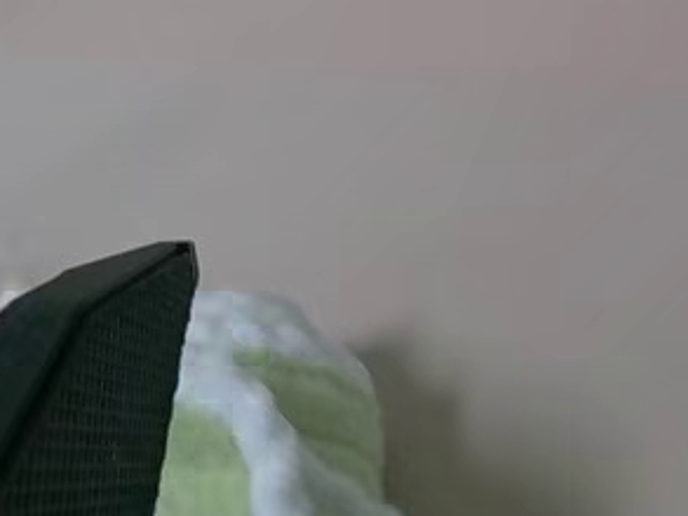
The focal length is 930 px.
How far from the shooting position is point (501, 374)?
0.633 feet

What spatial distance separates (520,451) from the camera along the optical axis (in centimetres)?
17.9

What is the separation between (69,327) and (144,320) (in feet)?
0.05

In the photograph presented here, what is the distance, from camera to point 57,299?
8.0 centimetres

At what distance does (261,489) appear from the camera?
0.442 feet

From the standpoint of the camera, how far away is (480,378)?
19.4 centimetres

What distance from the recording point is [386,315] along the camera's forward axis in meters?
0.21

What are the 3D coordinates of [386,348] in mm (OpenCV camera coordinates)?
(10, 20, 208)

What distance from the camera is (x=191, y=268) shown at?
10.6cm

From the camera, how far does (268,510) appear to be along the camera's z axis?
0.436 ft

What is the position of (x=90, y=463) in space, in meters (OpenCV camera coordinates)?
(-0.020, 0.016, 0.075)

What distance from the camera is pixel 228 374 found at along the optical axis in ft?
0.49

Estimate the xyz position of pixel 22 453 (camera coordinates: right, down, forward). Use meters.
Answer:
(-0.022, 0.013, 0.065)
